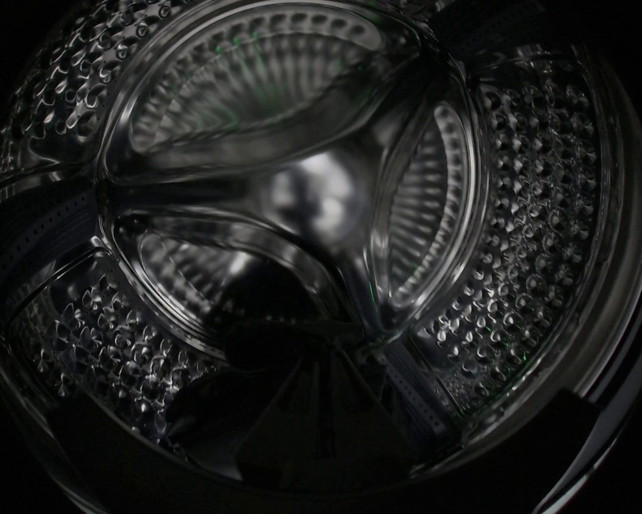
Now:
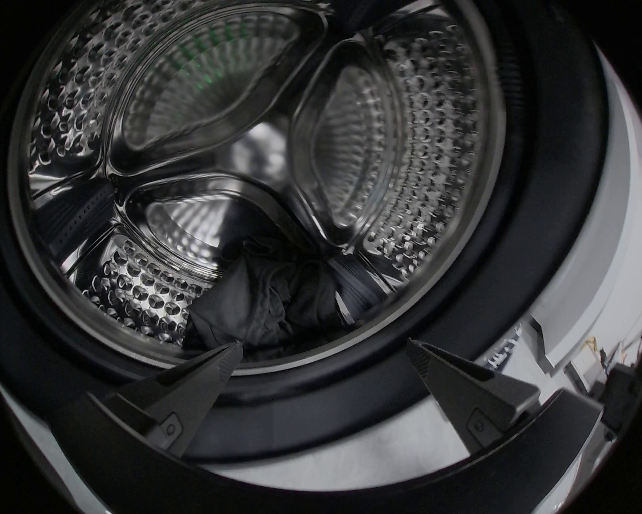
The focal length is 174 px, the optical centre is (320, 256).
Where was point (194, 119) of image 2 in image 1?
[224, 124]
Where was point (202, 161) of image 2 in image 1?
[227, 188]
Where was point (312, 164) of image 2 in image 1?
[383, 224]
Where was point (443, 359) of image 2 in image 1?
on the gripper
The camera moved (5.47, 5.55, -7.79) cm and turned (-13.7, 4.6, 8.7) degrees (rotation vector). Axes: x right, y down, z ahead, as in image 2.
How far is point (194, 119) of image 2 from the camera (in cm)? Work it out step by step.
Match in image 1: (224, 124)
Lens distortion: too large to triangulate
Depth ≈ 15.8 cm
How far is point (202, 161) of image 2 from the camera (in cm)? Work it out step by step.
Match in image 1: (227, 188)
Lens distortion: too large to triangulate
Depth ≈ 18.9 cm
